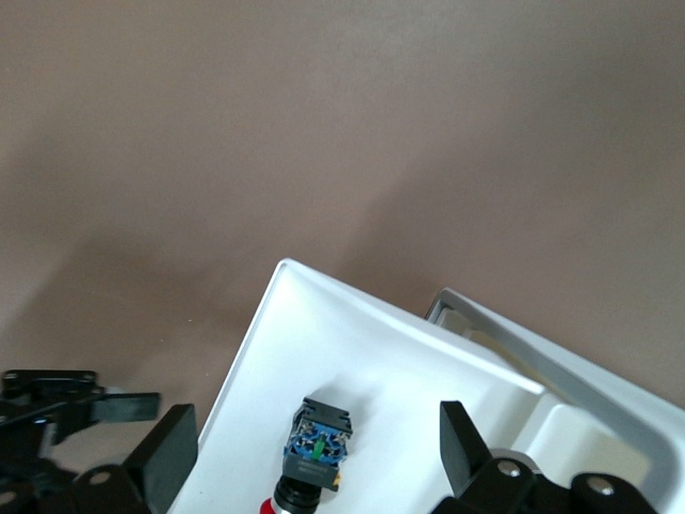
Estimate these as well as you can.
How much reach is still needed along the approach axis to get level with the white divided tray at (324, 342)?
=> about 9.9 centimeters
